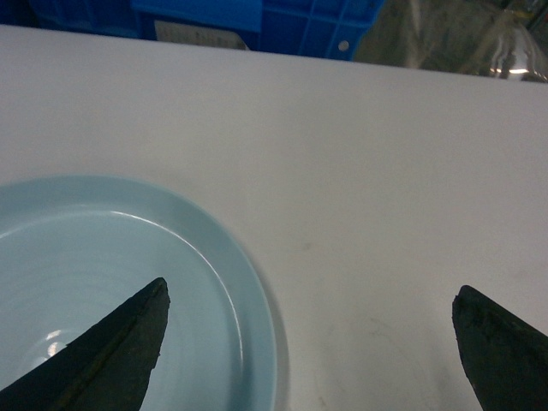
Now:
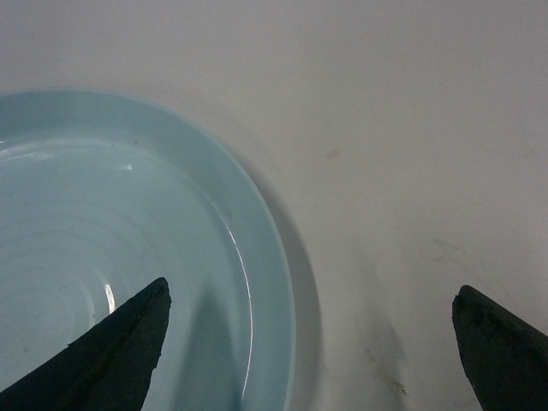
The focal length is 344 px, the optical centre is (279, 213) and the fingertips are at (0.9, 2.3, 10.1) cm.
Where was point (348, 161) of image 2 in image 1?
[317, 253]
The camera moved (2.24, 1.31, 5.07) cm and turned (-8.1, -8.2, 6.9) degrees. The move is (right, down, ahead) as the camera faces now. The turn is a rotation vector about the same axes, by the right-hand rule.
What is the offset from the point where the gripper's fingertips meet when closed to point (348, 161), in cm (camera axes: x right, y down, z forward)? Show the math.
Match in image 1: (317, 253)
Lens distortion: small
With the camera's turn undone = (317, 253) rotated by (8.1, 8.2, -6.9) degrees = (369, 197)
Disparity in y = 197 - 161 = 36 px
Pixels from centre = 197 - 213 = -16 px
Depth = (focal length * move down - pixels from centre * move ahead) / disparity = (344 * 1.31 - (-16) * 5.07) / 36 = (450.64 - (-81.12)) / 36 = 531.76 / 36 = 14.8 cm
Right of the camera = (x - centre x) * depth / focal length = (348 - 279) * 14.8 / 344 = 3.0 cm
Down from the camera = (y - centre y) * depth / focal length = (161 - 213) * 14.8 / 344 = -2.2 cm
Offset = (right, down, depth) - fingertips = (3.0, -2.2, 14.8) - (0.9, 2.3, 10.1) = (2.1, -4.5, 4.7) cm
Between the fingers? no
